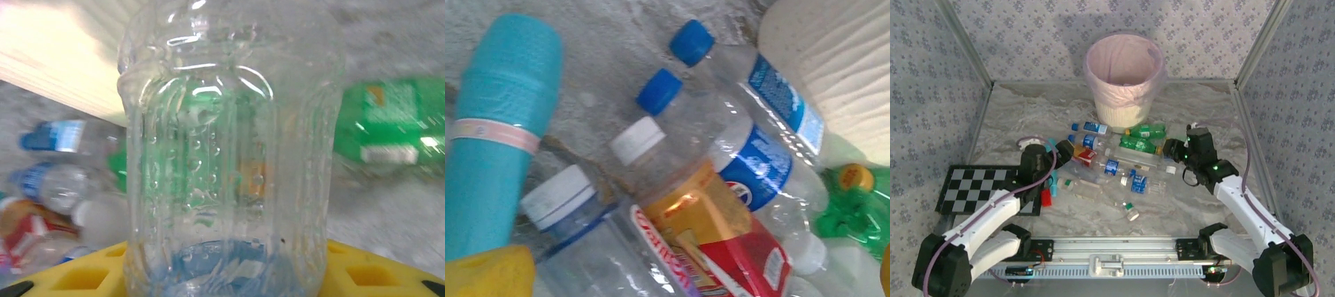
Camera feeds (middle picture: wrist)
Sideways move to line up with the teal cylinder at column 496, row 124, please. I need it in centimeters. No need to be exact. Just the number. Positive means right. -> -9
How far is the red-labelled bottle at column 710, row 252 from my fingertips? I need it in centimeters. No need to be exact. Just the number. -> 10
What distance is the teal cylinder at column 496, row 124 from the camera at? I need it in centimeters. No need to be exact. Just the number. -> 15
